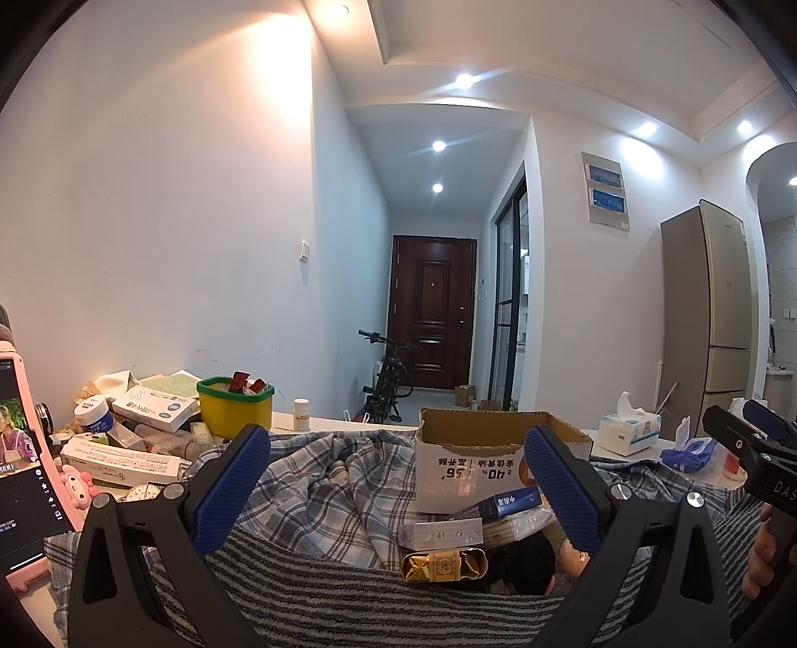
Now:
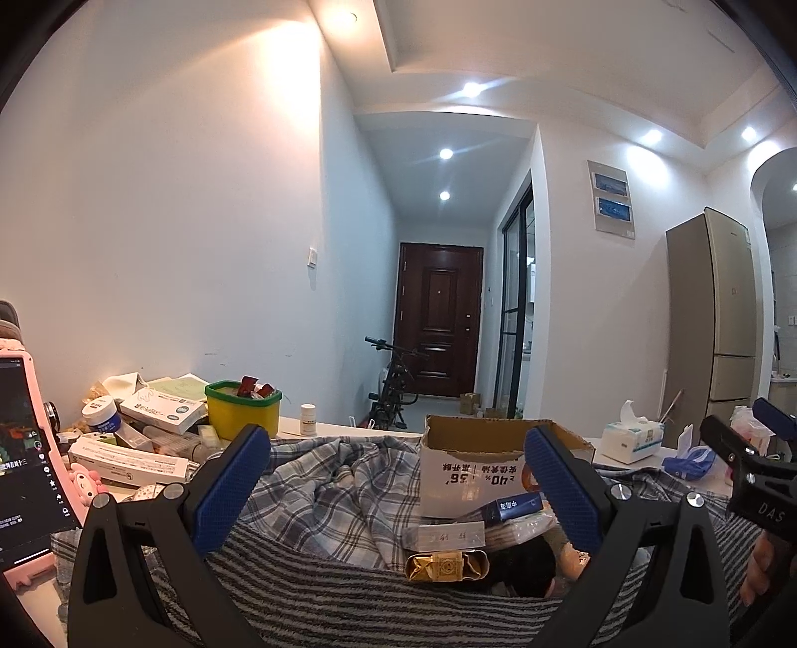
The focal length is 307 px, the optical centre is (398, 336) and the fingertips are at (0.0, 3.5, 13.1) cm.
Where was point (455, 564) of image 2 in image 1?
[452, 563]
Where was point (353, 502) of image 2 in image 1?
[347, 498]
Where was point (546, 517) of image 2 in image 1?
[545, 512]
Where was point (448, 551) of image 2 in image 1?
[445, 549]
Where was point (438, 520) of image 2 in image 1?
[434, 515]
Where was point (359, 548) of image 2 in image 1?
[354, 546]
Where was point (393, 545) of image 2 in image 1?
[389, 542]
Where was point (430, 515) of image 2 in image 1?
[426, 511]
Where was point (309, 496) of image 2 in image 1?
[303, 493]
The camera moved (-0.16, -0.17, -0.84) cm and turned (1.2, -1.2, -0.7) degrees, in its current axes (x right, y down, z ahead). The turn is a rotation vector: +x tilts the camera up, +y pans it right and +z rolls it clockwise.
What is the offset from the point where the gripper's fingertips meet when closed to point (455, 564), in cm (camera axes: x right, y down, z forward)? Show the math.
In image 1: (452, 563)
Lens distortion: too large to triangulate
Depth ≈ 15.9 cm
Right of the camera ≈ 3.8 cm
Down from the camera ≈ 15.0 cm
From the fingertips = (right, down, depth) - fingertips = (3.8, 15.0, 15.9) - (0.0, 3.5, 13.1) = (3.8, 11.5, 2.8) cm
If I closed now, would that point be between the fingertips? no
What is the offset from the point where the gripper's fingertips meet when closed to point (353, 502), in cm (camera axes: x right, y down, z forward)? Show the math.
In image 1: (347, 498)
Lens distortion: too large to triangulate
Depth ≈ 32.4 cm
Right of the camera ≈ -5.3 cm
Down from the camera ≈ 19.6 cm
From the fingertips = (right, down, depth) - fingertips = (-5.3, 19.6, 32.4) - (0.0, 3.5, 13.1) = (-5.3, 16.1, 19.3) cm
If I closed now, would that point be between the fingertips? no
